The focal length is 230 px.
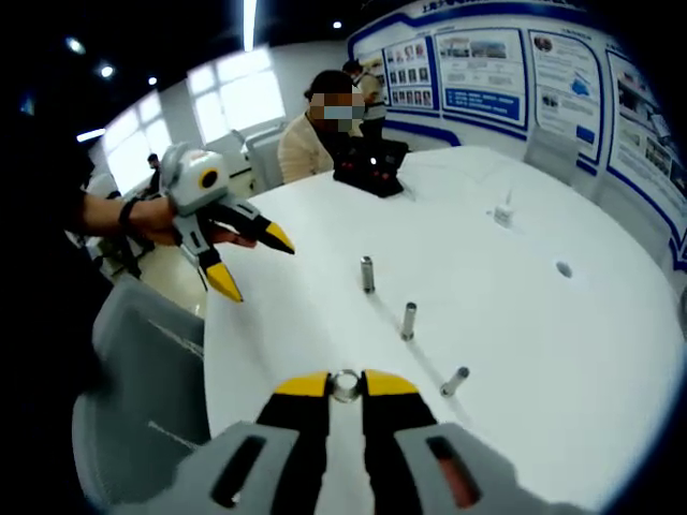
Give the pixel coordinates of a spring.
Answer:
(346, 384)

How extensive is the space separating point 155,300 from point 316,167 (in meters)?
0.764

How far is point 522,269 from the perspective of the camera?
0.943ft

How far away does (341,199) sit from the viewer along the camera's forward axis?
0.535 meters

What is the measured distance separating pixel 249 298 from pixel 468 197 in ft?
1.692

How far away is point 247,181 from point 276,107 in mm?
1537

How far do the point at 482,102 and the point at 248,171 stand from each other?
159.56 inches

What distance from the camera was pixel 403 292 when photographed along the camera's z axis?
30.0 centimetres

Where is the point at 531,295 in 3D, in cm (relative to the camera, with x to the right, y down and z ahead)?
(27.3, 4.4, 24.9)

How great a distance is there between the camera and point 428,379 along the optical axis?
206mm

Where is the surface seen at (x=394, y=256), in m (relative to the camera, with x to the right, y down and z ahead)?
(0.076, -0.014, 0.355)

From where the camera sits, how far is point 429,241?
371 millimetres

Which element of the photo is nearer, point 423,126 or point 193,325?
point 193,325

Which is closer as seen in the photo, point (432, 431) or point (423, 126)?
point (432, 431)

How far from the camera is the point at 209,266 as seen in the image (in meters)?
0.201

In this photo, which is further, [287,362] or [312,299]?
[312,299]

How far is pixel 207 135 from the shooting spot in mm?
3053

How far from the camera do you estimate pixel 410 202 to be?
1.584ft
